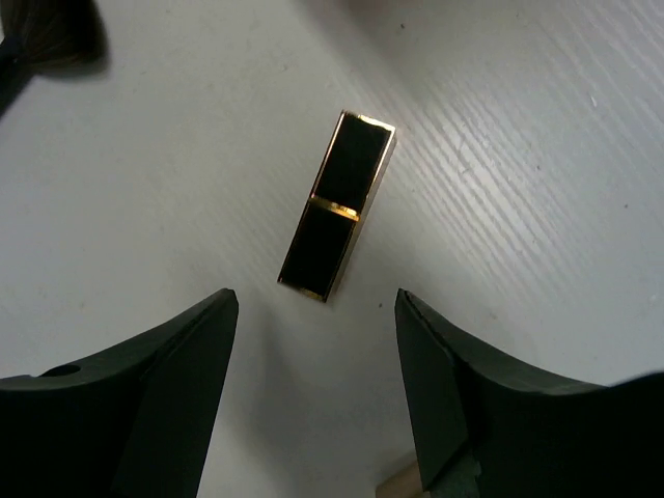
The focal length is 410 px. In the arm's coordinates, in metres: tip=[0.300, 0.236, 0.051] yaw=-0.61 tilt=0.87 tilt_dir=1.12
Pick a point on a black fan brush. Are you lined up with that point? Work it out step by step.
Black fan brush: at (52, 35)
Where the gripper would land if lowered vertically: (324, 294)
Offset right in the image ≈ -0.131 m
Offset up in the image ≈ 0.116 m
Image right, in the arm's axes = (cos(yaw), sin(yaw)) = (cos(-0.61), sin(-0.61)) = (0.820, -0.573)
Image up, in the arm's axes = (-sin(yaw), cos(yaw)) = (0.573, 0.820)
Move = offset right × image right + offset up × image up = -0.131 × (0.820, -0.573) + 0.116 × (0.573, 0.820) = (-0.041, 0.170) m
Target = tip + move = (0.300, 0.236) + (-0.041, 0.170) = (0.259, 0.406) m
Distance to move = √((-0.041)² + 0.170²) = 0.175 m
Lined up (within 0.02 m)? 0.175 ≥ 0.02, so no
